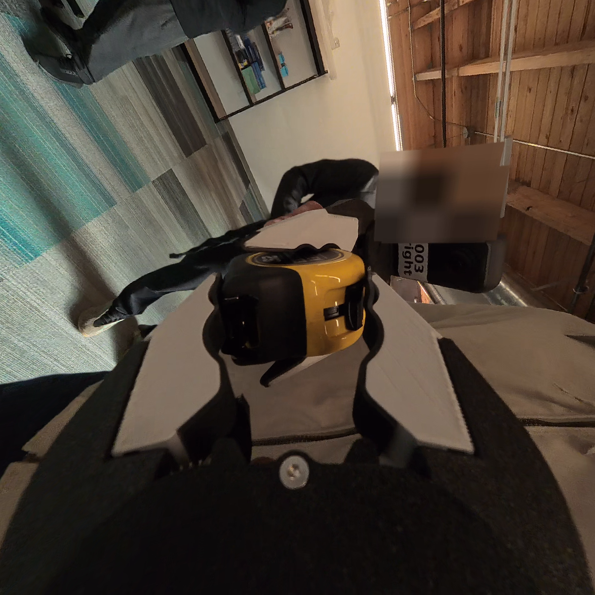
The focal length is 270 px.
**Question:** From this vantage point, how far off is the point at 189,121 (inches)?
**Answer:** ~126 inches

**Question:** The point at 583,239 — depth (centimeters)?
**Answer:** ~226 centimeters

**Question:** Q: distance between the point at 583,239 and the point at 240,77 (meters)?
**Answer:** ~4.64 meters

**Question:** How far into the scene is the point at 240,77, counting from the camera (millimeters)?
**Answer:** ~4021 millimeters

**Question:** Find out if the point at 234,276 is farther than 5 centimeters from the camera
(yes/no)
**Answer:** yes

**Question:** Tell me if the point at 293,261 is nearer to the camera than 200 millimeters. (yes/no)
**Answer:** yes

